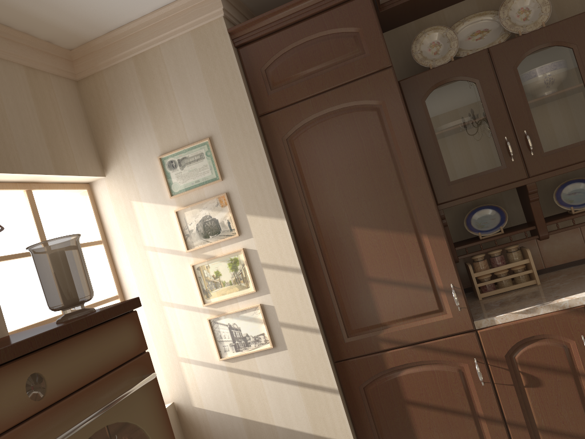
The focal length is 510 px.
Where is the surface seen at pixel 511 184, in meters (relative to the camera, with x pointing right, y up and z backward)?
(0.96, 0.15, -2.23)

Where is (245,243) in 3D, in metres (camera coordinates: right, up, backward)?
(-0.21, -0.10, -2.22)

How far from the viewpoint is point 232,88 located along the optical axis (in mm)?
2196

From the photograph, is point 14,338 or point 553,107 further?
point 553,107

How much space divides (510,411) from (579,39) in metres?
1.56

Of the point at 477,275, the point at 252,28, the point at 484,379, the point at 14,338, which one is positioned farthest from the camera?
the point at 477,275

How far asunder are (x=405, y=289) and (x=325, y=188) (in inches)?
21.1

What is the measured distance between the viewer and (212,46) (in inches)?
86.9

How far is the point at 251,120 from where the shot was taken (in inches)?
85.9

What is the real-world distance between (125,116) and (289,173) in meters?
0.82

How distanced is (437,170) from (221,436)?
61.6 inches

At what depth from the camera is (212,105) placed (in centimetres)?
222

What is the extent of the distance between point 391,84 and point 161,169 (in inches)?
42.1

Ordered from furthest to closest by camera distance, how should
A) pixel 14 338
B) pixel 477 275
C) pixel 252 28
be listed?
1. pixel 477 275
2. pixel 252 28
3. pixel 14 338

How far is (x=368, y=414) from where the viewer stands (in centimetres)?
216

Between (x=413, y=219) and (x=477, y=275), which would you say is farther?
(x=477, y=275)

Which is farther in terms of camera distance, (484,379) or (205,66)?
(205,66)

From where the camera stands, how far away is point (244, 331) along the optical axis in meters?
2.24

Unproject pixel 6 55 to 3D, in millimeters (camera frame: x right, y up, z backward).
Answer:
(-1123, 645, -1991)

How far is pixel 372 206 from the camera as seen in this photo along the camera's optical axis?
2.11 metres

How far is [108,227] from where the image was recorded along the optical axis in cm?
240

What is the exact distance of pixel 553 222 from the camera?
2.28 metres

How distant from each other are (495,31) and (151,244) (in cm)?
189
